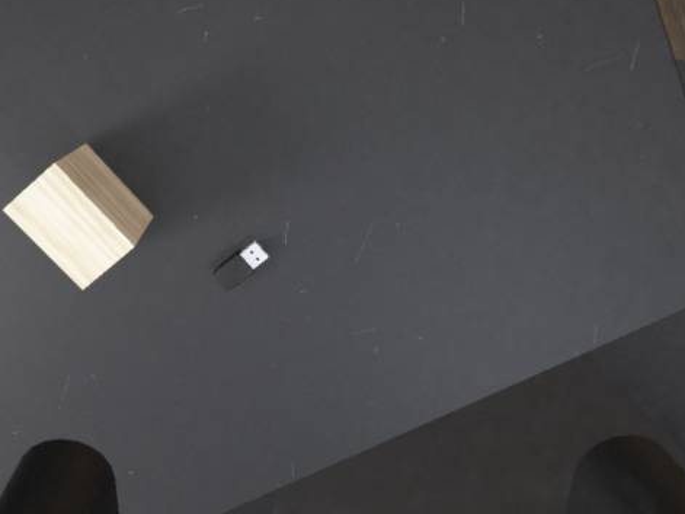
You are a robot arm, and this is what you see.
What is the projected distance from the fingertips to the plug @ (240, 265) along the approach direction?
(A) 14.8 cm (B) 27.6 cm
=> (B)
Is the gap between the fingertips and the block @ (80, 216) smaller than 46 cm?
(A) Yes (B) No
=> (A)
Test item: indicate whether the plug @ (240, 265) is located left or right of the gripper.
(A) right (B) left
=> (B)
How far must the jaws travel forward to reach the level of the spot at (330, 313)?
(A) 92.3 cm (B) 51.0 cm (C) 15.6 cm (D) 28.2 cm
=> (D)
